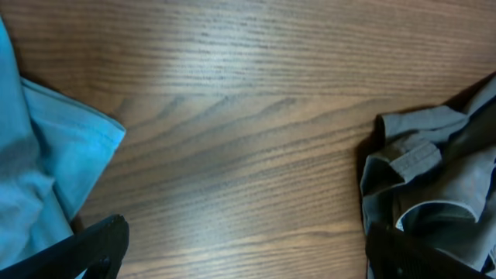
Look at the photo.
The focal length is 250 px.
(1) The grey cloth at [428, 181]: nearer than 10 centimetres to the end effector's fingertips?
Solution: No.
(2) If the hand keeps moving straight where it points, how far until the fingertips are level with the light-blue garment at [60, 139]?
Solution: 6 centimetres forward.
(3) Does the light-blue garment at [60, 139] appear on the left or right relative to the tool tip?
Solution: It's left for the light-blue garment at [60, 139].
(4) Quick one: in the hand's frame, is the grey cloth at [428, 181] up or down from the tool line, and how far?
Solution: It's 5 centimetres down in the gripper's frame.
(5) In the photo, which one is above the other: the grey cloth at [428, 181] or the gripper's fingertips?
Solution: The grey cloth at [428, 181] appears above the gripper's fingertips in the photo.
